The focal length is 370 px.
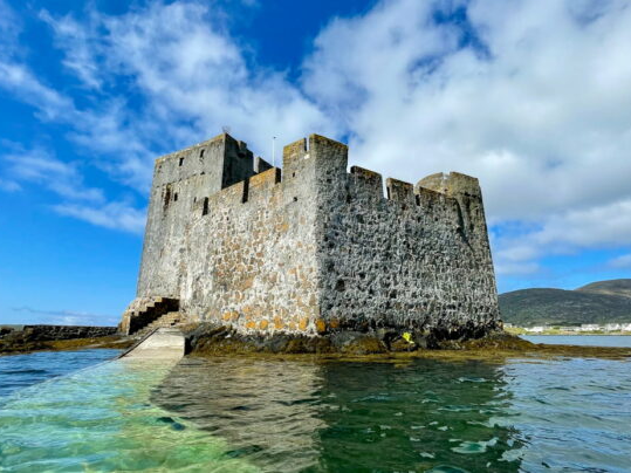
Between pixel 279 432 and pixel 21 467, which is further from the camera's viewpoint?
pixel 279 432

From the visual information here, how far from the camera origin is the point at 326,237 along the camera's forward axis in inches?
449

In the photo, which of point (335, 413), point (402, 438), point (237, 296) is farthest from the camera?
point (237, 296)

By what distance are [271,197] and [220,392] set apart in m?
8.46

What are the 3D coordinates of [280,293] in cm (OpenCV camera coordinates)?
(-112, 179, 1169)

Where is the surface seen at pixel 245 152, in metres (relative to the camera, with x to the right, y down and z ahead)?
(-4.29, -5.08, 22.43)

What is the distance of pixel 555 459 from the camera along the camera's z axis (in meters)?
2.86

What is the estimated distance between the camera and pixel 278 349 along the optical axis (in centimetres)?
1073

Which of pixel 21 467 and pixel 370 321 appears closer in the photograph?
pixel 21 467

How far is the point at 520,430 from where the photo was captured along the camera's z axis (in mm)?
3648

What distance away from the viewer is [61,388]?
6.11 meters

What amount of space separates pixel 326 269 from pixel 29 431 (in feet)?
27.0

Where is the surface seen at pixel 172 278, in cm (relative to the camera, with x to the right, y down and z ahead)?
(-832, 241, 2131)

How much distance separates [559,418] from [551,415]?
15 centimetres

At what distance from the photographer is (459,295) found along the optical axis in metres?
14.5

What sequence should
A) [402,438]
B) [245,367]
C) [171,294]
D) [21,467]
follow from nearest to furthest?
[21,467] → [402,438] → [245,367] → [171,294]

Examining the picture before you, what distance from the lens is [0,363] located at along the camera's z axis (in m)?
11.0

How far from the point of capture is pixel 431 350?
1215 centimetres

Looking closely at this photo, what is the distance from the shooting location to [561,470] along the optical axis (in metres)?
2.65

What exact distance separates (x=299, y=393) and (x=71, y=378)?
501cm

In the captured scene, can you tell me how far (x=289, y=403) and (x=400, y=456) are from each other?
210cm

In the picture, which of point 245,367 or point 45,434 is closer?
point 45,434

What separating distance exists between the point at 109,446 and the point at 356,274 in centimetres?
911
